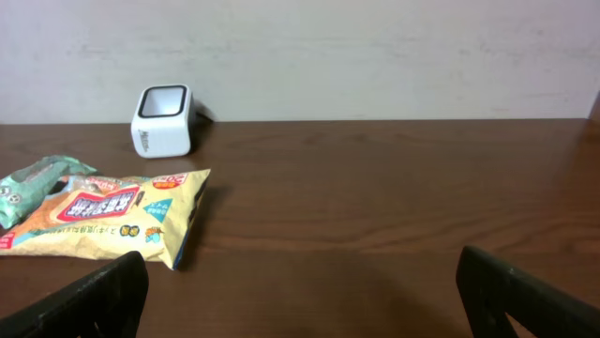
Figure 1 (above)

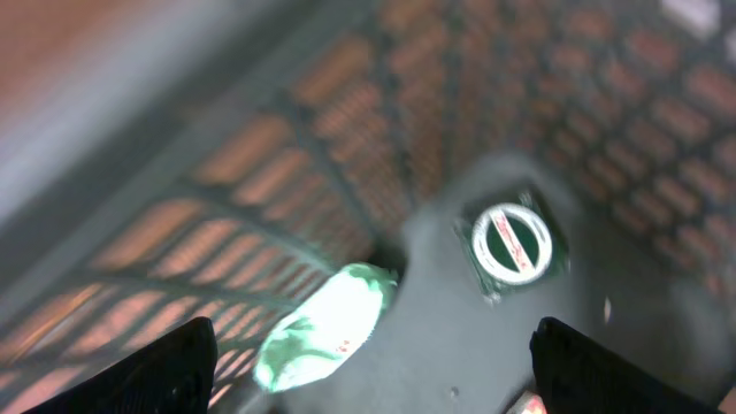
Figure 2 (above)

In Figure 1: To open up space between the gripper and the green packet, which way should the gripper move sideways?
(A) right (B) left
(A) right
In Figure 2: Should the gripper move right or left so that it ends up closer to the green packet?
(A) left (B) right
(B) right
